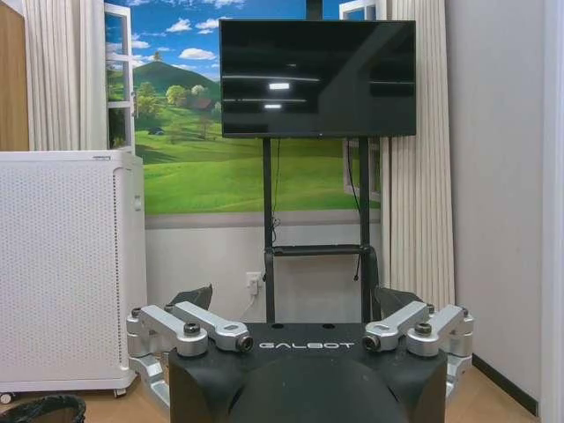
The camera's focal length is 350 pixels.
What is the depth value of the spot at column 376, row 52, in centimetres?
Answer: Somewhere near 167.7 centimetres.
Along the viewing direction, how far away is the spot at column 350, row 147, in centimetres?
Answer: Estimated at 193.4 centimetres.
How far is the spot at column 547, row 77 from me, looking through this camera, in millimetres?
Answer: Somewhere near 1205 millimetres.
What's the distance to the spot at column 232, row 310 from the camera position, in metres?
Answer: About 1.965 metres.
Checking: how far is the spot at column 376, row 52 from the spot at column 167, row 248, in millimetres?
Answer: It's about 1507 millimetres.
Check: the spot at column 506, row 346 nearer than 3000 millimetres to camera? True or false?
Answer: true
